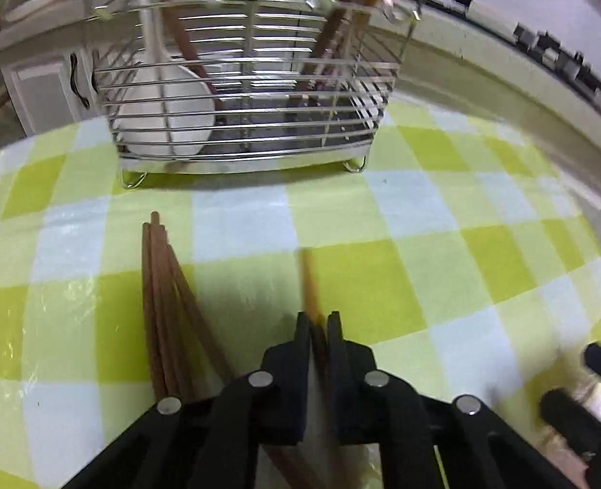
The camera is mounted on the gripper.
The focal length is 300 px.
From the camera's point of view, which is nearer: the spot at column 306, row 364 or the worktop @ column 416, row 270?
spot at column 306, row 364
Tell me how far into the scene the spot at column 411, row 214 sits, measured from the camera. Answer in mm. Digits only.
184
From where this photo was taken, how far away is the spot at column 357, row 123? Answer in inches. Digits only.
6.0
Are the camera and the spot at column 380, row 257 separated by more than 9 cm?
yes
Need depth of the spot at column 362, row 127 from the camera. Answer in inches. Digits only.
6.4
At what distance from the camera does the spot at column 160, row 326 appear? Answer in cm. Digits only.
12.2
